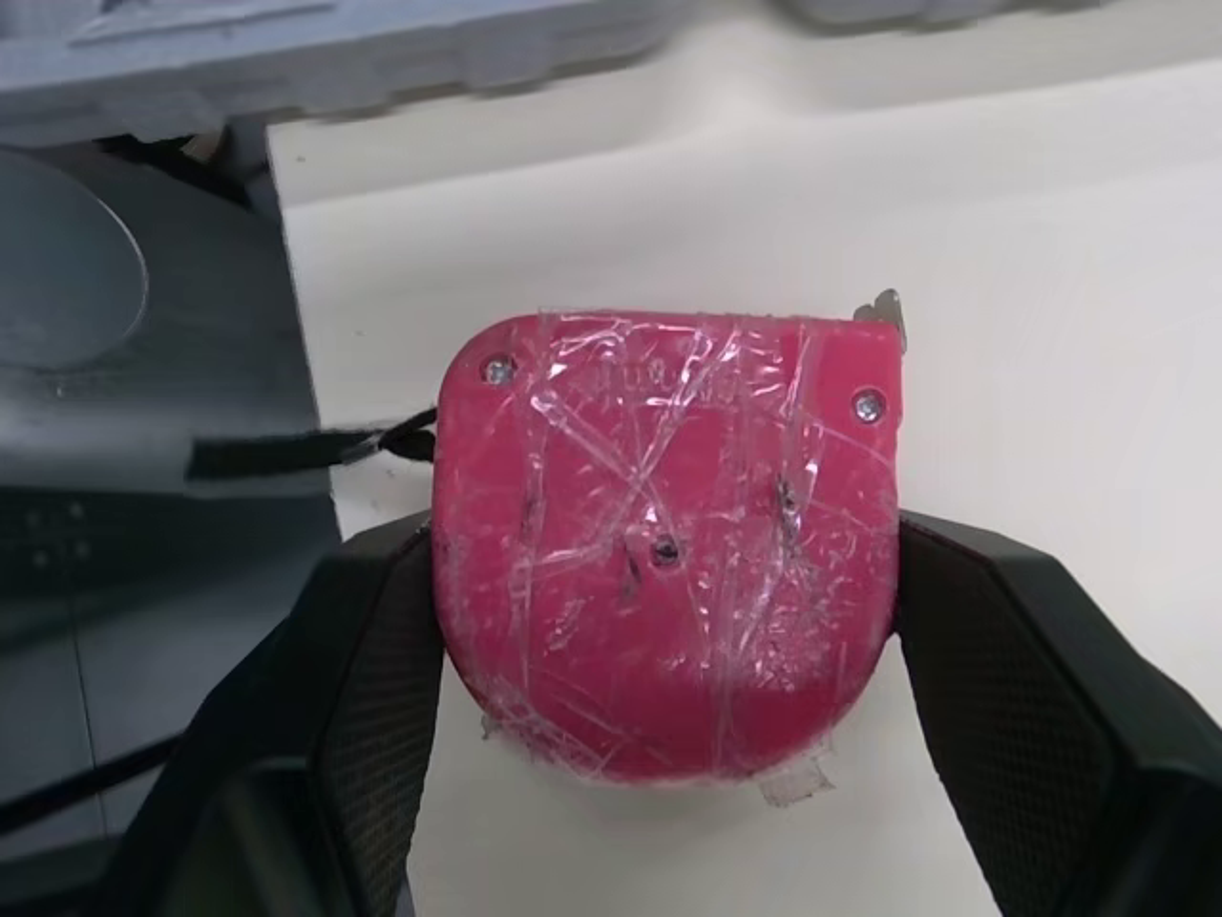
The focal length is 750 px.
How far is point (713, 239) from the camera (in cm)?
12.1
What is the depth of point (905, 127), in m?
0.125
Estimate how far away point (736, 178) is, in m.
0.122
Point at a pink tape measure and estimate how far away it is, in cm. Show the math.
Position in the image: (669, 514)
Endpoints: (659, 781), (670, 315)
Size in pixels = √((670 - 659)² + (781 - 315)²) = 466 px
Actual size ≈ 5.4 cm
Distance = focal length × actual size / size in pixels = 750 × 5.4 / 466 = 8.7 cm
